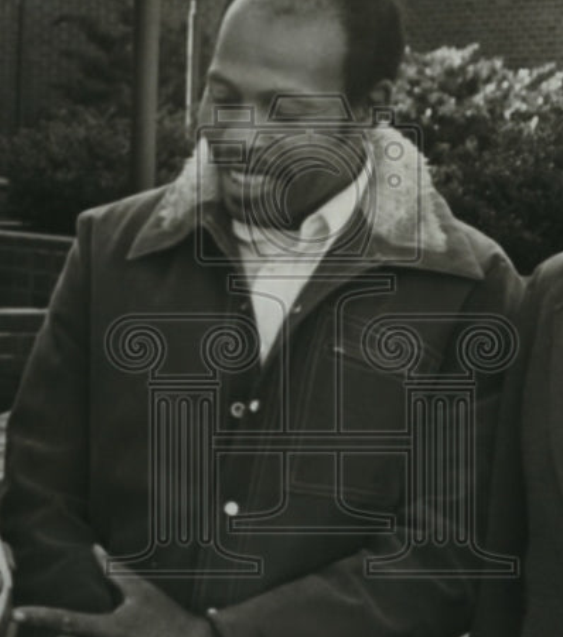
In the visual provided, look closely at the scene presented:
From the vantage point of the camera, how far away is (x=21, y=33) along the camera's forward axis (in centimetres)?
2747

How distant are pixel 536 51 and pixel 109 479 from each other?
1966 centimetres

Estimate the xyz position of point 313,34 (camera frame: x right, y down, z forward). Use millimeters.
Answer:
(51, -462, 3098)

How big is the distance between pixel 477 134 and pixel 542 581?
1011 cm

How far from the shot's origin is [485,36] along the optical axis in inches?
868

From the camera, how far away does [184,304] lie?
10.4ft

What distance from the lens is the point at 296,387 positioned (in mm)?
3118

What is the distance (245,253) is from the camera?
3180 millimetres

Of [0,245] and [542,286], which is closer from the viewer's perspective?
[542,286]

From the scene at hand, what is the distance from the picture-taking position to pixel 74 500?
10.6ft

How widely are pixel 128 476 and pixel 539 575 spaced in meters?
0.71

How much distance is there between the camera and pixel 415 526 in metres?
3.08

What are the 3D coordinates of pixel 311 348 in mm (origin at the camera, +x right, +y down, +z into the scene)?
(50, 49, 3119)

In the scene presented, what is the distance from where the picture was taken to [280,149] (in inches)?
122

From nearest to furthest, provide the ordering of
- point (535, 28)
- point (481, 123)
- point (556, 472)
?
point (556, 472) < point (481, 123) < point (535, 28)

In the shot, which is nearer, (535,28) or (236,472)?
(236,472)

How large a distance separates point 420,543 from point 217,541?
333mm

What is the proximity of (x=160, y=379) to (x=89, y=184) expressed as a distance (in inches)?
619

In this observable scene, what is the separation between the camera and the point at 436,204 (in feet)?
10.5

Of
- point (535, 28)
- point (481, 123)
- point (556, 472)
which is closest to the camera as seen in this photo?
point (556, 472)

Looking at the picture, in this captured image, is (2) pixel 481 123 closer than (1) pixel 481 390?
No

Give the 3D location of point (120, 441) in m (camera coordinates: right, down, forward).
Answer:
(-0.27, 0.21, 3.17)

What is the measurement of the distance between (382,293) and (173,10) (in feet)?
81.5
